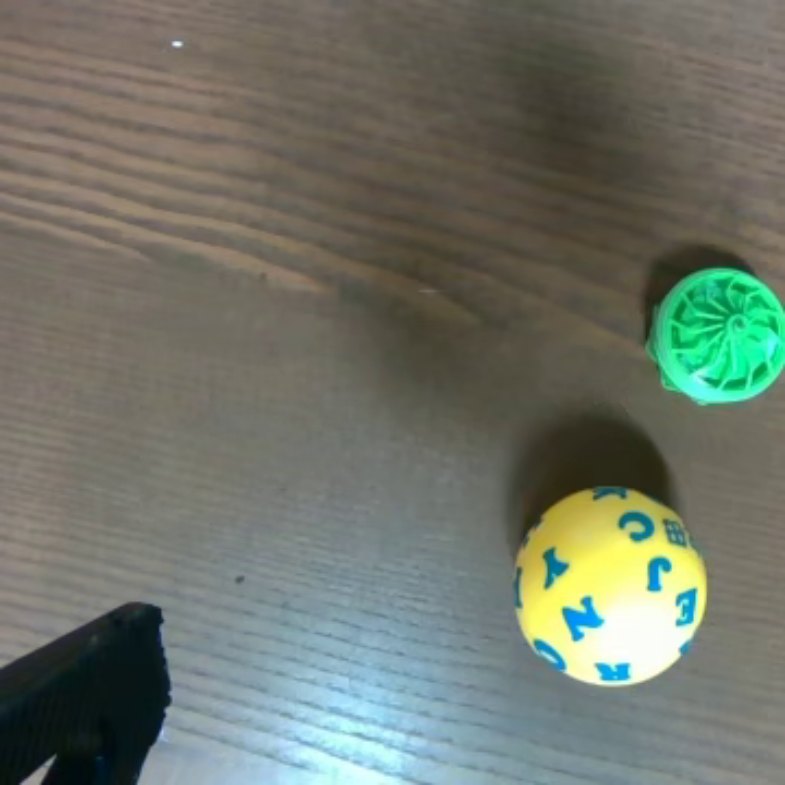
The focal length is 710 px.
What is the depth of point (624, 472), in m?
0.286
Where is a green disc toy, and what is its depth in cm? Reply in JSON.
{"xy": [718, 339], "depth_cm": 26.4}
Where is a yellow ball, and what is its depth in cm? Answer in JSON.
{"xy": [611, 574], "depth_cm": 21.8}
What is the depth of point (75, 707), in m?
0.077
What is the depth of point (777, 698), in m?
0.279
